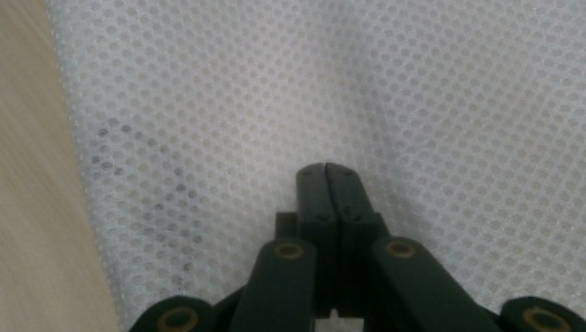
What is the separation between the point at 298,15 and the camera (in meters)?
0.115

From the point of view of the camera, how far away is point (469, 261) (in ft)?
0.308

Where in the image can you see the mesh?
(451, 91)

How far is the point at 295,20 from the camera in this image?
0.115m

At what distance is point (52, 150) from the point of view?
12.7 centimetres

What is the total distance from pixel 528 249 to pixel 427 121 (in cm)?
4.4

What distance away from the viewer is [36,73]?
0.136 meters

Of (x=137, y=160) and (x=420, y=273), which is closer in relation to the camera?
(x=420, y=273)

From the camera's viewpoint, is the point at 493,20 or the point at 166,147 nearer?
the point at 166,147

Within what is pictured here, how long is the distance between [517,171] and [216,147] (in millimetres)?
86

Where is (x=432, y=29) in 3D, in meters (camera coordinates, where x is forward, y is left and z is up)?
(0.129, -0.051, 0.050)

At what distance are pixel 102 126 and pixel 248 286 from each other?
65 millimetres

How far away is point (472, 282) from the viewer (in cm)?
9.3

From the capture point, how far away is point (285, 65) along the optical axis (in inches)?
4.39

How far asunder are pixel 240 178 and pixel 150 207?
0.025 metres

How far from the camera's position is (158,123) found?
0.097 metres

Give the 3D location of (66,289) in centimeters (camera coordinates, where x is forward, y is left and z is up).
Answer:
(11.3, 7.4, -4.0)

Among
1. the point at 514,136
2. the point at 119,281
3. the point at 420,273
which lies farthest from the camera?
the point at 514,136
